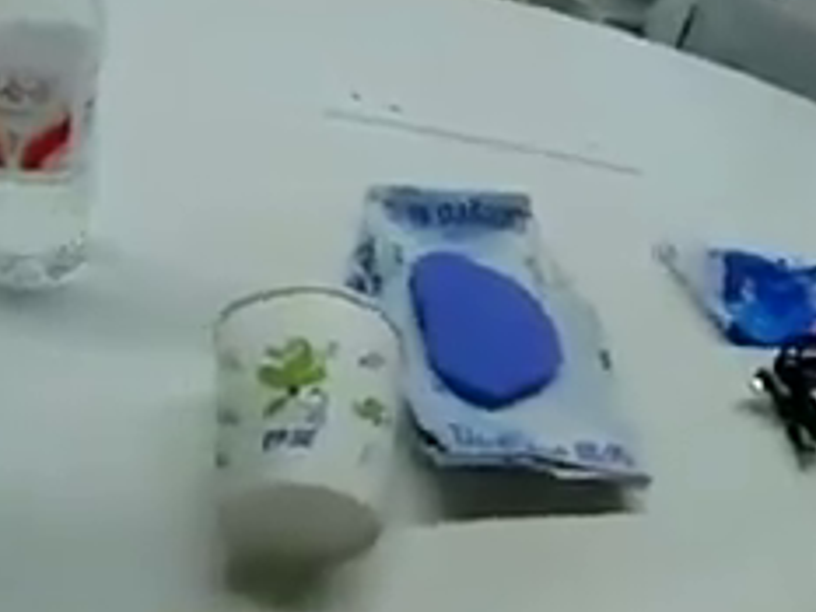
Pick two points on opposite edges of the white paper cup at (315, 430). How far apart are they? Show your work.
Physical span: about 6.2 cm
Endpoints: (215, 430), (400, 430)
Span in pixels = 400 - 215 = 185 px
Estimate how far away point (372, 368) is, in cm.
25.1
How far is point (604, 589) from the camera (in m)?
0.272
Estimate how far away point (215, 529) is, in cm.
24.2
